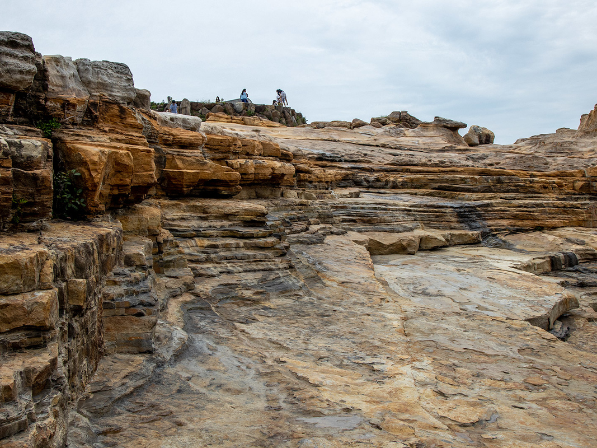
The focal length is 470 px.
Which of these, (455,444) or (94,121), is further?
(94,121)

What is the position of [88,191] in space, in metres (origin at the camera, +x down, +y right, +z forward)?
(-0.32, -2.08, 4.60)

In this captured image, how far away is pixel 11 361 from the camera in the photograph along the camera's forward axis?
264cm

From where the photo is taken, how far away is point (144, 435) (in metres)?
3.15

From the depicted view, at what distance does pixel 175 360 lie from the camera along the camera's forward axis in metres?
4.41

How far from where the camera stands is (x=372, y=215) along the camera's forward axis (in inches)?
533

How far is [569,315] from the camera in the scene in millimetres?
9527

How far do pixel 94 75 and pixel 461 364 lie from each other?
5748 mm

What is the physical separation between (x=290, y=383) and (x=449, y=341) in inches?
109

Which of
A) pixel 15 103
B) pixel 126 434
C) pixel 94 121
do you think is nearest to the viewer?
pixel 126 434

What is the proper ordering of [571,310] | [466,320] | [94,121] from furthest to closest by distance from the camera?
[571,310], [466,320], [94,121]

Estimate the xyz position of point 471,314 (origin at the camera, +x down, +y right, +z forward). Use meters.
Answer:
(1.44, 2.77, 7.53)

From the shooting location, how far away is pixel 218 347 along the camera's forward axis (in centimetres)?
490

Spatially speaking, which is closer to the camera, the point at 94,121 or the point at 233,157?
the point at 94,121

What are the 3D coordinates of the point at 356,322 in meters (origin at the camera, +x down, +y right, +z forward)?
(1.32, 0.78, 6.33)

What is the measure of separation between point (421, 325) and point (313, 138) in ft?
49.4

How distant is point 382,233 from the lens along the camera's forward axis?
42.5 ft

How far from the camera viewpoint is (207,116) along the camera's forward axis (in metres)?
23.0

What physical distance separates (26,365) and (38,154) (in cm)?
187

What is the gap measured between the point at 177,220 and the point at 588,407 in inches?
234

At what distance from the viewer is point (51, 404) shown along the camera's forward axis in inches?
106

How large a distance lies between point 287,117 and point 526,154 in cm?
1375

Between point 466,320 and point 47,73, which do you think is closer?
point 47,73
